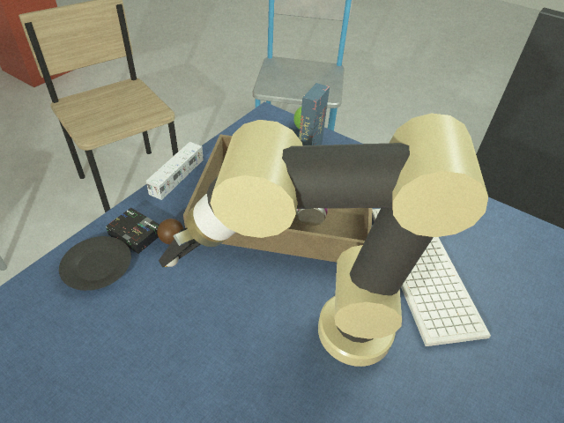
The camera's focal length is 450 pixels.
Operator: I'd like the distance from the camera to the keyboard seen at (441, 299).
(A) 574 mm
(B) 1439 mm
(C) 363 mm
(D) 909 mm
Robot: (D)
Operator: Find the distance between the box seen at (134, 230) and the keyboard seen at (441, 299).
(A) 1881 mm
(B) 3168 mm
(C) 1116 mm
(D) 663 mm
Robot: (D)
Operator: What depth does the camera see the plate seen at (94, 263) at?
(A) 262 mm
(B) 401 mm
(C) 615 mm
(D) 944 mm
Robot: (D)
Operator: How far is it from the point at (382, 404) over to the ball seen at (168, 230)?
(A) 102 mm
(B) 539 mm
(C) 177 mm
(D) 309 mm
Robot: (B)
Operator: Estimate the extra distance from the camera to the ball seen at (168, 230) compared with the point at (382, 404).
(A) 189 mm
(B) 291 mm
Robot: (A)
